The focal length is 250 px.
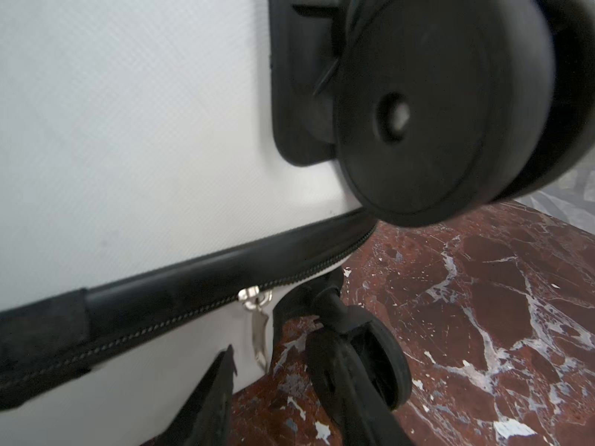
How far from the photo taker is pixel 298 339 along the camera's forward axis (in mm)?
210

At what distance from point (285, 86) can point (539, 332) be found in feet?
1.05

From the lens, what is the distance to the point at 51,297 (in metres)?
0.06

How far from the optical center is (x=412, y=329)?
0.767 feet

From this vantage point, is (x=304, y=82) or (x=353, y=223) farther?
(x=353, y=223)

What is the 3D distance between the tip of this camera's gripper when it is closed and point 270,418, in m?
0.10

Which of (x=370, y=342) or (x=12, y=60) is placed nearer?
(x=12, y=60)

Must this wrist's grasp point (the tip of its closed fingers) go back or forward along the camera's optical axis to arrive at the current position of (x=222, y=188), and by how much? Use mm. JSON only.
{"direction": "back", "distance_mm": 19}

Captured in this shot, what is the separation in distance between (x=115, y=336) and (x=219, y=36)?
83 mm

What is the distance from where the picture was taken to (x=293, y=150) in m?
0.09

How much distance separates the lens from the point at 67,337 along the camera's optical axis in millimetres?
66

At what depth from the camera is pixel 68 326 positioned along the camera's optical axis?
65mm

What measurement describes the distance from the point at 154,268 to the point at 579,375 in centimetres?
32.9

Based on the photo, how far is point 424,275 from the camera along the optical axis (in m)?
0.29

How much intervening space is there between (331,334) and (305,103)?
0.409 feet

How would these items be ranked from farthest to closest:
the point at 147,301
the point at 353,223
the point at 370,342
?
the point at 370,342 → the point at 353,223 → the point at 147,301

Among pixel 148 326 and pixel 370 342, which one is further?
pixel 370 342

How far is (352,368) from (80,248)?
8.6 cm

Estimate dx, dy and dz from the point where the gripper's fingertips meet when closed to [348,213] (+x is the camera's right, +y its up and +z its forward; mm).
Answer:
(27, 54, 15)

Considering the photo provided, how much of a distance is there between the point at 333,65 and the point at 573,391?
0.962ft

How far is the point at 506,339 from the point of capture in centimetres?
23.9

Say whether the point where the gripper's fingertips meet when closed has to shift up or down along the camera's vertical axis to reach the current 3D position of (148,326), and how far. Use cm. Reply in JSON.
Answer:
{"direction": "up", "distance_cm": 2.0}

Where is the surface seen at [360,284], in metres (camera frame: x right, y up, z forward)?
(0.066, -0.060, 0.269)

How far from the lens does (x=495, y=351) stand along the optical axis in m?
0.23

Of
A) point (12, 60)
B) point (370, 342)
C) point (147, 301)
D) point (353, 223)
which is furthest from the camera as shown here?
point (370, 342)

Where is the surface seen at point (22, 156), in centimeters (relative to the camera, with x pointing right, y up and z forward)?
(-5.8, 1.3, 4.9)

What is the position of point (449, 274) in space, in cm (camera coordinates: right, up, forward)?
(17.4, -5.5, 29.9)
